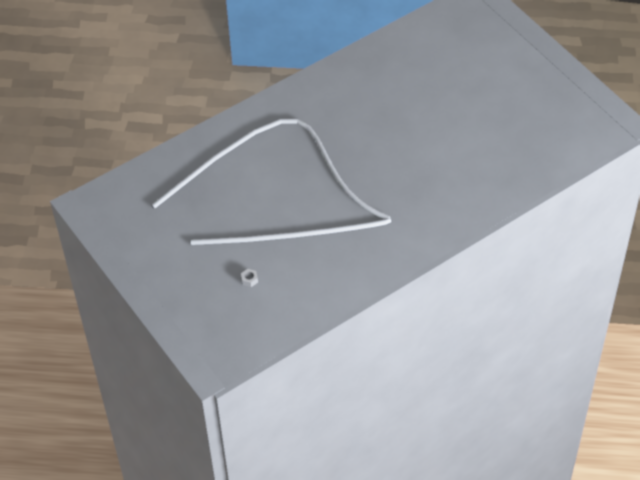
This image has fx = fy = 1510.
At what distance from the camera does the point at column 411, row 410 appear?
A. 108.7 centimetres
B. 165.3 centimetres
A.
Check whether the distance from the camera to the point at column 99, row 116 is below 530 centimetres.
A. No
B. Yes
B.
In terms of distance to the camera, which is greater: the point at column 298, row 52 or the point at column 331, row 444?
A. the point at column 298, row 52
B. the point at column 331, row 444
A.
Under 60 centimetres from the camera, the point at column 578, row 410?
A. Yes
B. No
B.
